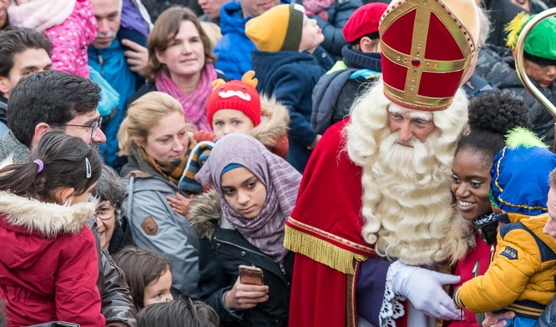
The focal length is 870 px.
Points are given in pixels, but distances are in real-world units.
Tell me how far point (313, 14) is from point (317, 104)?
2191 millimetres

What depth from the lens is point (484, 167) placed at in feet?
12.0

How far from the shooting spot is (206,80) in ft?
20.2

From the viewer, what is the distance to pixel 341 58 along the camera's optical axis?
693 centimetres

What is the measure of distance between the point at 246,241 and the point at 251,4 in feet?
8.76

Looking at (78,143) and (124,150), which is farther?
(124,150)

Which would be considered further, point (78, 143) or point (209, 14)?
point (209, 14)

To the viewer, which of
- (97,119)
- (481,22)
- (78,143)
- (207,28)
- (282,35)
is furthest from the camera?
(207,28)

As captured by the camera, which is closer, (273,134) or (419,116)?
(419,116)

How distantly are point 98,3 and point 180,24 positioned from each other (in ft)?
2.32

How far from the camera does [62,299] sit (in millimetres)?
3252

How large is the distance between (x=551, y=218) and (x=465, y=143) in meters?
0.82

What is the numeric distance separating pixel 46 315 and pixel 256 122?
2.39 m

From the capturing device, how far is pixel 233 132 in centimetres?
507

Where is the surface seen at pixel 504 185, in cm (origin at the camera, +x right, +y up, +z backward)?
(89, -9, -338)

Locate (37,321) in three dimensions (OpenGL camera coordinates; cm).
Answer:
(-92, -61, -332)

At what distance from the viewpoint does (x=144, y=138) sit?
206 inches

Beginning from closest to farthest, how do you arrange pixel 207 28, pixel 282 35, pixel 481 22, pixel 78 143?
pixel 78 143, pixel 481 22, pixel 282 35, pixel 207 28

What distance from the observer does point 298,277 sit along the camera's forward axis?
442cm

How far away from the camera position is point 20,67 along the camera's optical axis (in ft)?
15.3

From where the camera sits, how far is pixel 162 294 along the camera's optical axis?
177 inches

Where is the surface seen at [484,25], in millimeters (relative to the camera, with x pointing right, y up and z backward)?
(1213, 811, -5058)

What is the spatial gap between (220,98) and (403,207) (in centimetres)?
179
